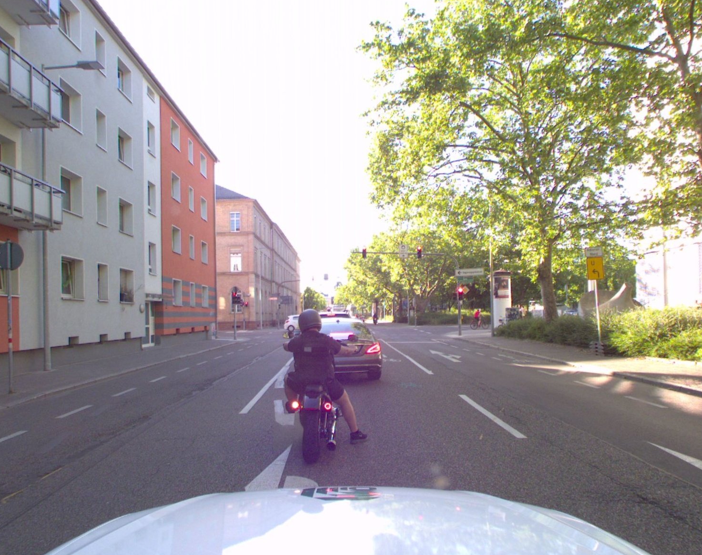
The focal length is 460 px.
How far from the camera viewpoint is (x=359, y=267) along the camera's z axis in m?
78.2

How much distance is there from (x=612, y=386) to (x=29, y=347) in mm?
14471

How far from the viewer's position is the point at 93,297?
51.3ft

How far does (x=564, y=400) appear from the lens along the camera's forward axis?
7992mm

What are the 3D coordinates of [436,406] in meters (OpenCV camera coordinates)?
(1.37, 2.08, 7.46)

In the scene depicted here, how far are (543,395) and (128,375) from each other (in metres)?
10.8

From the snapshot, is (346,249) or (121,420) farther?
(346,249)

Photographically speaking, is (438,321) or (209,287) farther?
(438,321)

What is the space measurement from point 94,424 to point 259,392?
121 inches

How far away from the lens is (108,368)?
45.0 ft

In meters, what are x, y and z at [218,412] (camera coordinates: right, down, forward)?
(-2.15, 2.15, 7.23)

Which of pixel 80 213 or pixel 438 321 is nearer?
pixel 80 213

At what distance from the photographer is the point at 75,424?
22.1 feet

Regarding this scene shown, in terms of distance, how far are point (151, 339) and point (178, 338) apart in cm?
286

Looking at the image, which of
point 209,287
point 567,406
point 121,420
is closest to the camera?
point 121,420

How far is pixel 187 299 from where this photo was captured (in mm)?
25427

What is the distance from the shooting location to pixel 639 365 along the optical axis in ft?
39.8

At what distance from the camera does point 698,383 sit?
30.8ft

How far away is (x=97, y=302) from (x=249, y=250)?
32953 millimetres

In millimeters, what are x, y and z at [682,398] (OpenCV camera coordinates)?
(5868, 2148, 8330)

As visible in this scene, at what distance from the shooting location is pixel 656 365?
1179 centimetres

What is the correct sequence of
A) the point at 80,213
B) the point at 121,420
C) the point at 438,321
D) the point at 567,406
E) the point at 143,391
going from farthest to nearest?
the point at 438,321
the point at 80,213
the point at 143,391
the point at 567,406
the point at 121,420

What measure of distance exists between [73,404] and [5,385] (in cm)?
342
